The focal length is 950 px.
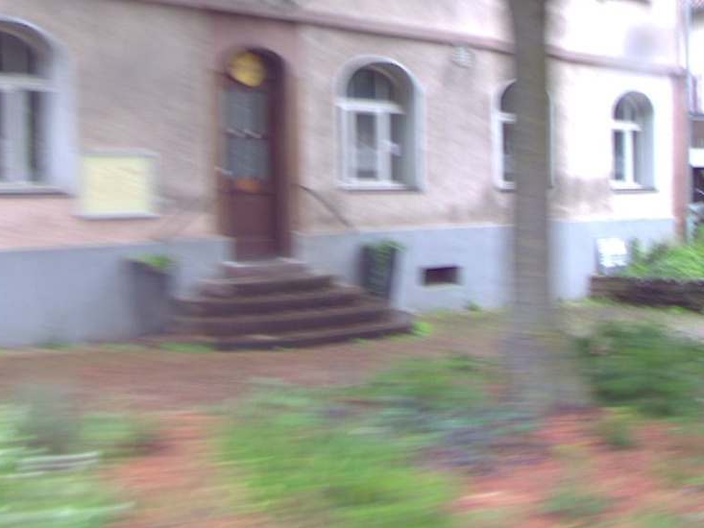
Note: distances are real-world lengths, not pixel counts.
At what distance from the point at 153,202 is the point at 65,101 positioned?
1.44 meters

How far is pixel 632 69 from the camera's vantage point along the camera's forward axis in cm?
1723

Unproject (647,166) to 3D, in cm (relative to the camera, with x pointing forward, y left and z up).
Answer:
(1825, -542, 175)

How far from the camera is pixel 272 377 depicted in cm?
810

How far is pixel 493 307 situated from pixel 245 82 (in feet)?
15.9

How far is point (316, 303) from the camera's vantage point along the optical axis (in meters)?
11.0

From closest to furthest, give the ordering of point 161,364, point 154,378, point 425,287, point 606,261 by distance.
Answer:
point 154,378 < point 161,364 < point 425,287 < point 606,261

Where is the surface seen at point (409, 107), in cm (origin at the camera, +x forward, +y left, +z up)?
(1363, -80, 216)

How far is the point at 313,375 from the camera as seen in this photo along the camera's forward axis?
8270 mm

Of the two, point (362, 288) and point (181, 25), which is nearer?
point (181, 25)

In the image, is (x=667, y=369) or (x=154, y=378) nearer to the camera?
(x=667, y=369)

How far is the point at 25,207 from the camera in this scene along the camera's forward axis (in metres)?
9.38

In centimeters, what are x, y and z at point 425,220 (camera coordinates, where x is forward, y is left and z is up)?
(1355, -101, 59)

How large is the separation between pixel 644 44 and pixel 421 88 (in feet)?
19.8

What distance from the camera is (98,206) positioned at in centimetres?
995

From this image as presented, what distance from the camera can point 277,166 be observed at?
12.0 meters

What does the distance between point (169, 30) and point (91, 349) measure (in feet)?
11.8

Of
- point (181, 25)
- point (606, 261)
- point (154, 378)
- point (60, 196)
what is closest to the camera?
point (154, 378)

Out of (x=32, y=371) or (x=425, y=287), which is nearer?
(x=32, y=371)

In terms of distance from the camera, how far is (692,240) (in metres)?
17.3

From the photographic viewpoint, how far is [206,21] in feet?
35.7

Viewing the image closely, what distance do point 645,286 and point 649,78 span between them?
4093mm

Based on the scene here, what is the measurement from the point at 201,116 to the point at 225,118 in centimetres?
61
